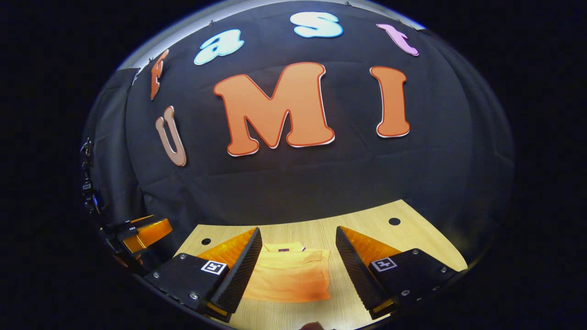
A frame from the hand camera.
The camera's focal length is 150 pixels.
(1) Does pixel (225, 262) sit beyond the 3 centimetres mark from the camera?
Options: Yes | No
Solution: Yes
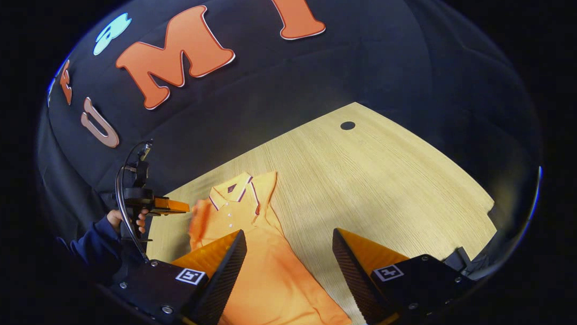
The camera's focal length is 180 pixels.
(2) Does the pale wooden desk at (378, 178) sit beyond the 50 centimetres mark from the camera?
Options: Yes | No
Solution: No
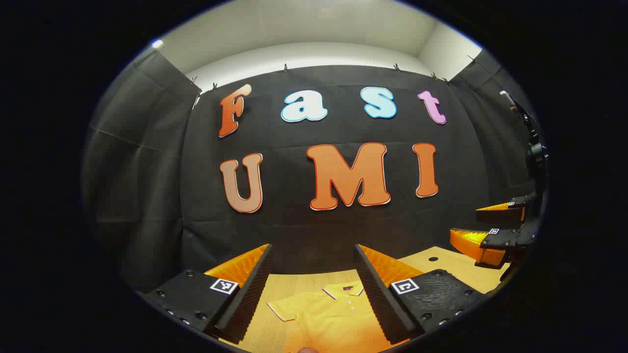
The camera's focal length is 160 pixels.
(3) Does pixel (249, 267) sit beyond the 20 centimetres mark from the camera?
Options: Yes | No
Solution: No
